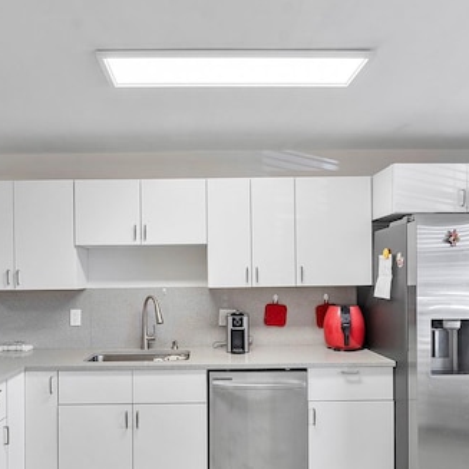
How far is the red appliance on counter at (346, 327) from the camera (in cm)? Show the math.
Opposite edges: (344, 304), (344, 351)
Real span ≈ 32.2 cm
Span in pixels = 351 − 304 = 47 px
Focal length ≈ 510 px
Depth = focal length × real span / span in pixels = 510 × 32.2 / 47 = 349.4 cm
